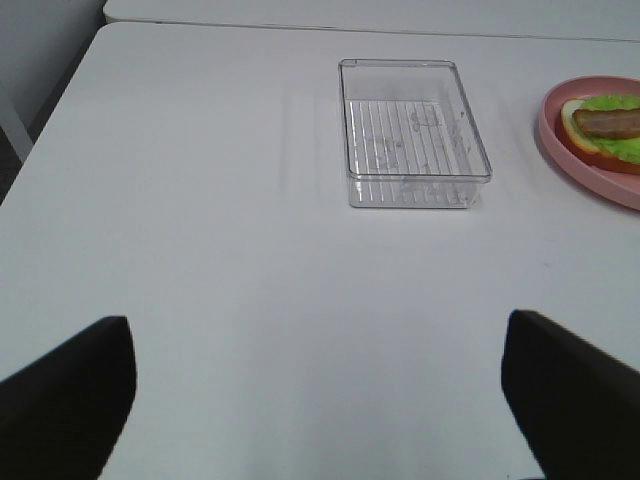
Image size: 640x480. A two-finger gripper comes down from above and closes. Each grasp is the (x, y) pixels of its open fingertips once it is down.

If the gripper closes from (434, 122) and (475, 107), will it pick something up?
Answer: Yes

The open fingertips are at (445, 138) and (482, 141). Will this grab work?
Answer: Yes

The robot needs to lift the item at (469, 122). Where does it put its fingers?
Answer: [[439, 141], [488, 140]]

